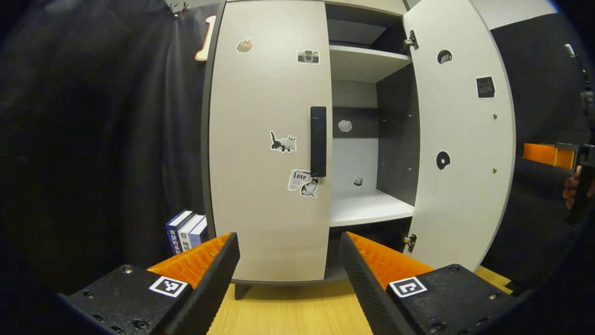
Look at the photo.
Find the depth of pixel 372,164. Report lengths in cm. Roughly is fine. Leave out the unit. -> 75
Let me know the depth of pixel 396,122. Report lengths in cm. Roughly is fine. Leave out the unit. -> 57
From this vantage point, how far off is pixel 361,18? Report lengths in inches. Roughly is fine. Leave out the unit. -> 17
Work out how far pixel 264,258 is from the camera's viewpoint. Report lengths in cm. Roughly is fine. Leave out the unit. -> 45
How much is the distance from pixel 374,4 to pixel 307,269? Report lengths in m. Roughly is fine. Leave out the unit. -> 0.80
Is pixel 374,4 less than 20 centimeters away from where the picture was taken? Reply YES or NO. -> NO
